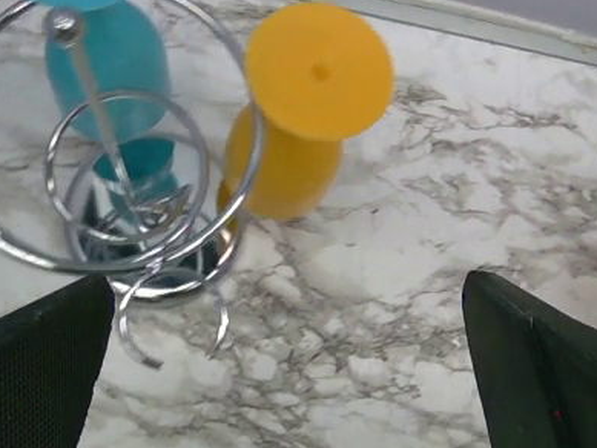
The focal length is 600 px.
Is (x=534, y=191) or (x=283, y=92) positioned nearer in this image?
(x=283, y=92)

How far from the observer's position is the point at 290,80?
293 millimetres

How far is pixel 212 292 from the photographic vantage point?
497 mm

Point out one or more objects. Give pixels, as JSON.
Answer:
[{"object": "blue glass", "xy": [105, 82]}, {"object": "yellow glass", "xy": [283, 163]}]

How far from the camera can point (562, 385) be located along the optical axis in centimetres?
9.2

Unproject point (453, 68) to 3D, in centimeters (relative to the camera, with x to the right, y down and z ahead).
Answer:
(15.4, -15.5, 59.1)

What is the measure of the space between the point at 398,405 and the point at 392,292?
96 millimetres

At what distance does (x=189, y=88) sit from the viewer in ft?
1.768

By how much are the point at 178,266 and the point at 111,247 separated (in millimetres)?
55

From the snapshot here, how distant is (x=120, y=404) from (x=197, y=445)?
68mm

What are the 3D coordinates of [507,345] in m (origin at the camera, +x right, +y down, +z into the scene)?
(0.041, 0.024, 0.117)

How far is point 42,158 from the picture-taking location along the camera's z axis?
504mm

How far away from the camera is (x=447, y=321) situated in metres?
0.532

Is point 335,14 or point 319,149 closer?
point 335,14

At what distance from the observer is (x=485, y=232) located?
1.826 ft

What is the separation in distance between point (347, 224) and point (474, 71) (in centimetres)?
21.1

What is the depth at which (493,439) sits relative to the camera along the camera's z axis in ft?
0.421

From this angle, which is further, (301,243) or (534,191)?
(534,191)
